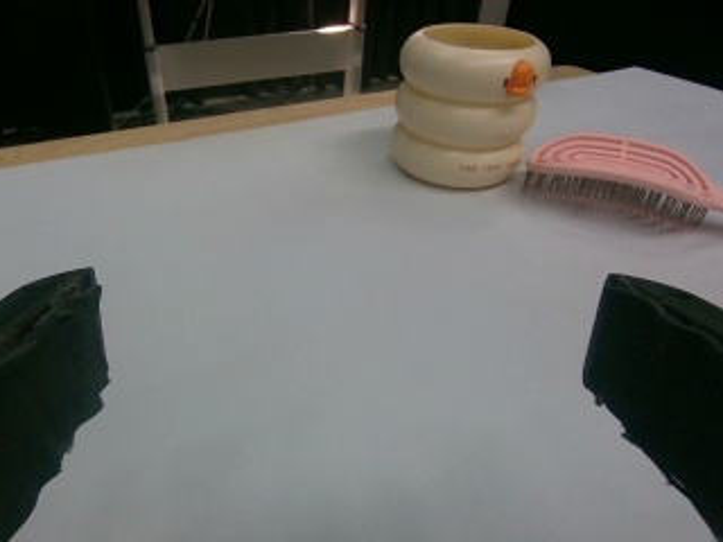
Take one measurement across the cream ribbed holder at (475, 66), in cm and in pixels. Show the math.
Real span: about 9.8 cm
Edge pixels: (395, 97), (535, 113)
Span in pixels = sqrt((535 - 395)^2 + (113 - 97)^2) = 141 px
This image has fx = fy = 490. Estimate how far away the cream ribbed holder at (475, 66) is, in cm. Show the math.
Depth = focal length * real span / span in pixels = 490 * 9.8 / 141 = 34.1 cm
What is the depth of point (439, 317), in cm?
26.1
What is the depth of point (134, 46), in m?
1.71
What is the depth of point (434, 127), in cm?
34.6
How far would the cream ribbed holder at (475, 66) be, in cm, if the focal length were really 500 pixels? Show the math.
Depth = focal length * real span / span in pixels = 500 * 9.8 / 141 = 34.8 cm
